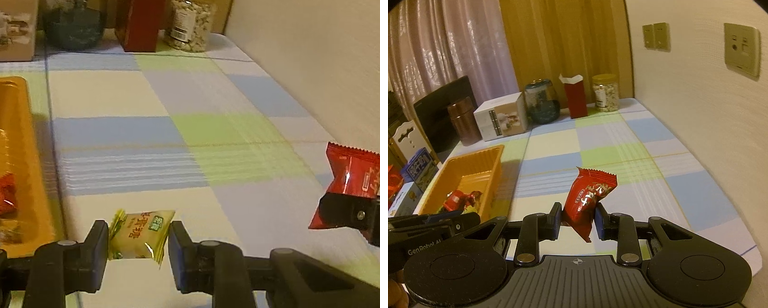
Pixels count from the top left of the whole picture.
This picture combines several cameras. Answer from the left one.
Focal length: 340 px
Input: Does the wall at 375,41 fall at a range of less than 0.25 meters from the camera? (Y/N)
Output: N.
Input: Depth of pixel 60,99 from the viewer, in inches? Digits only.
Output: 18.8
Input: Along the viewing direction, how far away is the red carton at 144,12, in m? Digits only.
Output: 0.600
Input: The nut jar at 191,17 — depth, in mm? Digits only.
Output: 664
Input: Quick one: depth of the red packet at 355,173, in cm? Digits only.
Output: 20.8
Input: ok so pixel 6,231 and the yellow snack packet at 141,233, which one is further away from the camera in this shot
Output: pixel 6,231
